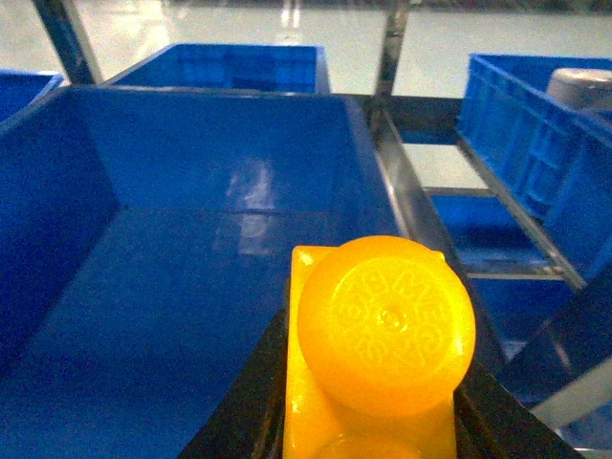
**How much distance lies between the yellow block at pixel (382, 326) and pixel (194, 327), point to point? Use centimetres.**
37.3 cm

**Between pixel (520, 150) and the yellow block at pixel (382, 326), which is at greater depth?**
pixel (520, 150)

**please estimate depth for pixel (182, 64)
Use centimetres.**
84.5 cm

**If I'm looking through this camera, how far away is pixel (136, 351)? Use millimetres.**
378 mm

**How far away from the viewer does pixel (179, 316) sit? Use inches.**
16.3 in

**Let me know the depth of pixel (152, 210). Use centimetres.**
54.7 cm

